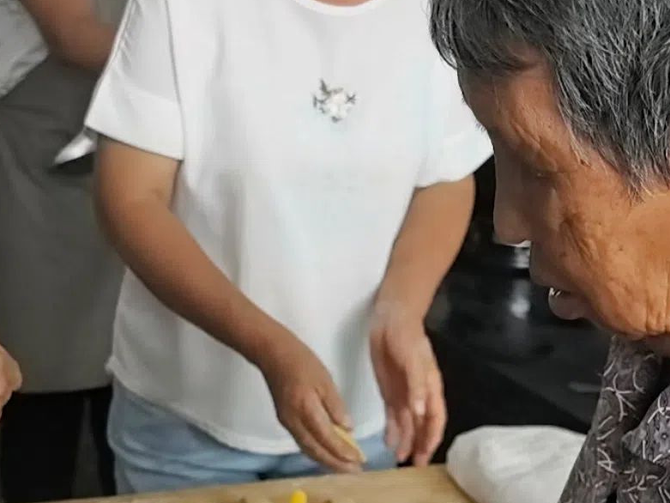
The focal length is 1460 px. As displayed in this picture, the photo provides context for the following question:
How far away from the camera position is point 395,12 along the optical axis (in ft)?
5.39

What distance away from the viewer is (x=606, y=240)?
76cm

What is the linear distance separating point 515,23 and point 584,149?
0.07 m

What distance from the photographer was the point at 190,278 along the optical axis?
1.50 meters

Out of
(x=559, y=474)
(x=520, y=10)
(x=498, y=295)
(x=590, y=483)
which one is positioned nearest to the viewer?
(x=520, y=10)

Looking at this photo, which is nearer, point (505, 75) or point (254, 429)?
point (505, 75)

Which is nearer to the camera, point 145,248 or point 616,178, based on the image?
point 616,178

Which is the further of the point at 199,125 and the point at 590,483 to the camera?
the point at 199,125

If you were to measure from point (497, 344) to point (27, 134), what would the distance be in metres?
0.92

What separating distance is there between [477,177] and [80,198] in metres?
0.72

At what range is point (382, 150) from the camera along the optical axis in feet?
5.39

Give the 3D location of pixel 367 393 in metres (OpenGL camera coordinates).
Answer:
(0.04, -0.17, -1.73)

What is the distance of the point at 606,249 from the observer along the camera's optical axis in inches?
30.0

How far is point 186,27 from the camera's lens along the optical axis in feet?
5.06

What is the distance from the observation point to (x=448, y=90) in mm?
1708

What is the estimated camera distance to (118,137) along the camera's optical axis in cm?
155

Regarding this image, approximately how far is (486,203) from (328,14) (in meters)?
1.03

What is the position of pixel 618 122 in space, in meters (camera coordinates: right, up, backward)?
(0.14, 0.06, -0.71)

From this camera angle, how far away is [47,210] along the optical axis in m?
2.54

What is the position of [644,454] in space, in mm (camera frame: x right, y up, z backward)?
(170, -111, -806)

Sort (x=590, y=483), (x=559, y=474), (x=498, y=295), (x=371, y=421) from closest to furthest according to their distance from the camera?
1. (x=590, y=483)
2. (x=559, y=474)
3. (x=371, y=421)
4. (x=498, y=295)

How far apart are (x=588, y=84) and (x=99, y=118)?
0.92 m

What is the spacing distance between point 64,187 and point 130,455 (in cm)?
94
